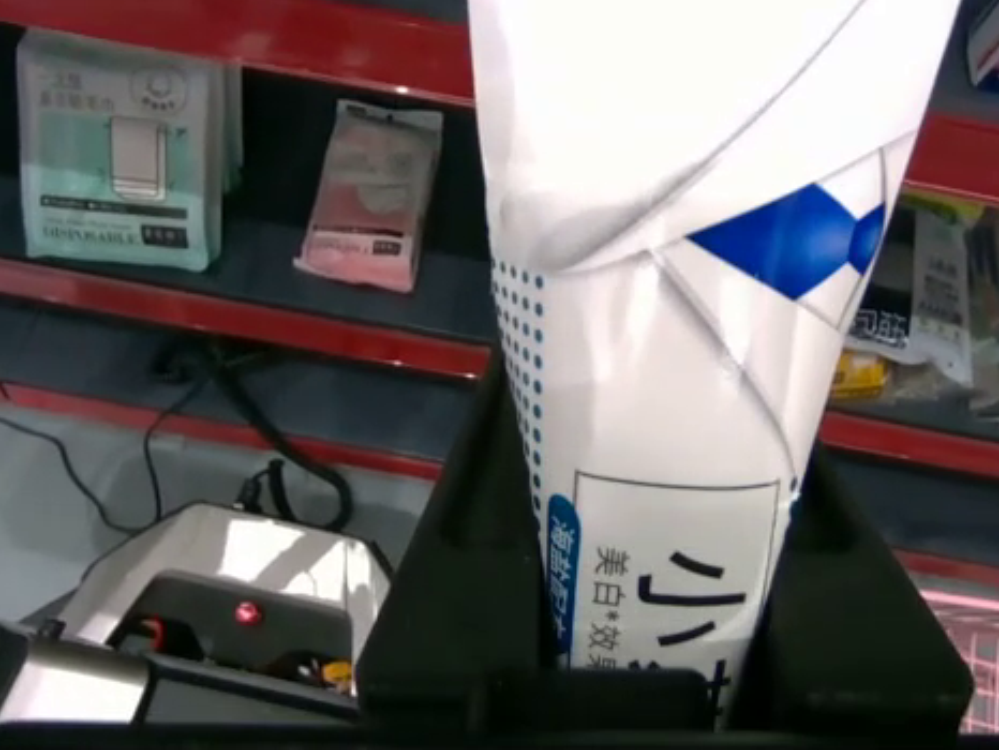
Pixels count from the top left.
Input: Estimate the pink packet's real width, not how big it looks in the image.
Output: The pink packet is approximately 117 millimeters in width.
